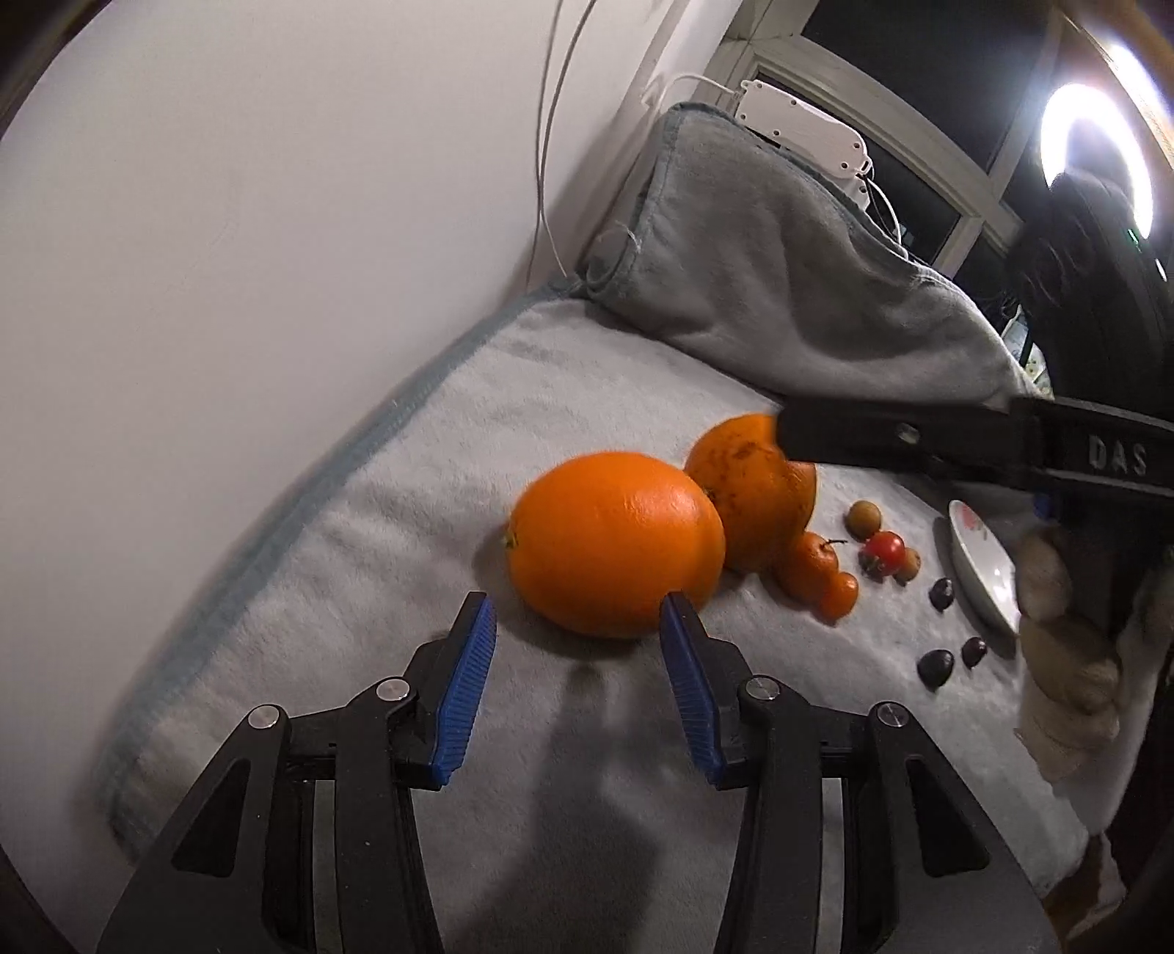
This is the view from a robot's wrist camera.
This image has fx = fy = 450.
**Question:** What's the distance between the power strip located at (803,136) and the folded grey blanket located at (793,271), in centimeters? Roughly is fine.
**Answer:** 14 cm

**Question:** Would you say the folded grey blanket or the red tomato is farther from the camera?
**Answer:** The folded grey blanket lies farther out.

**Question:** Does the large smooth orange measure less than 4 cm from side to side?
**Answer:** No.

